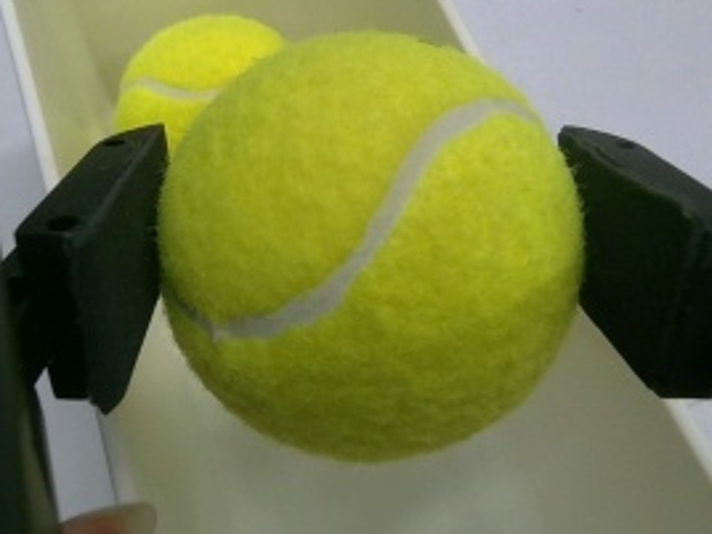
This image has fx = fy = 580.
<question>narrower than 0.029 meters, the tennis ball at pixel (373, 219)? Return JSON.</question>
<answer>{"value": false}</answer>
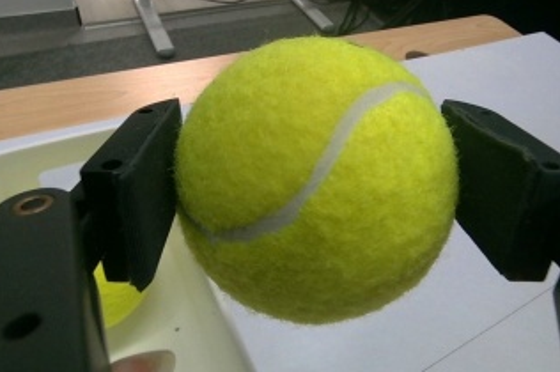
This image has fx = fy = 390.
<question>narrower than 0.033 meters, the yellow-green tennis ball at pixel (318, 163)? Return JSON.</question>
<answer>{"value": false}</answer>
